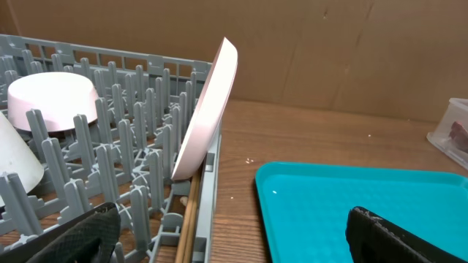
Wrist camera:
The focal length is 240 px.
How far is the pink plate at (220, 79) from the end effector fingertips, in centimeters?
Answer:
about 15.9 centimeters
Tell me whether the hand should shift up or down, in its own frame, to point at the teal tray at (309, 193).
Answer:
down
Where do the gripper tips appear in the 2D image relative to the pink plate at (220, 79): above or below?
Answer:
below
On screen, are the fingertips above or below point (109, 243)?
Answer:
above
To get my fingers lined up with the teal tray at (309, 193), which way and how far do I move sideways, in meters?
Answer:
right: 0.111 meters
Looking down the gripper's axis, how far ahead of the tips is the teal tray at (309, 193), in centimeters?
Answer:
about 20.5 centimeters
